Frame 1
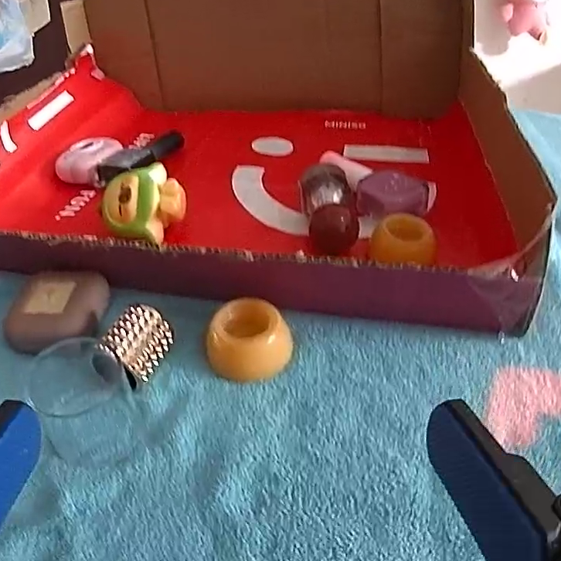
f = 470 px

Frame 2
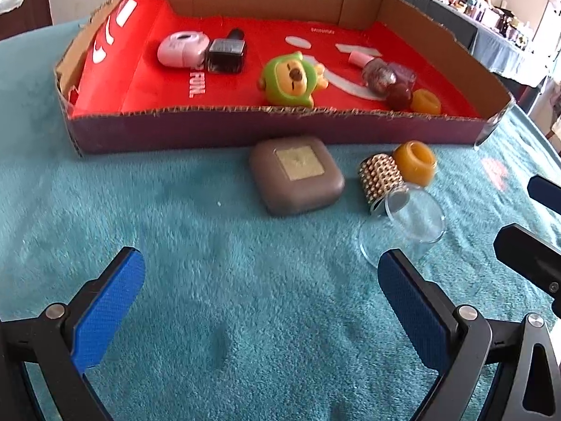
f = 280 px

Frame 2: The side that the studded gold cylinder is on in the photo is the right.
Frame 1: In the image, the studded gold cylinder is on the left.
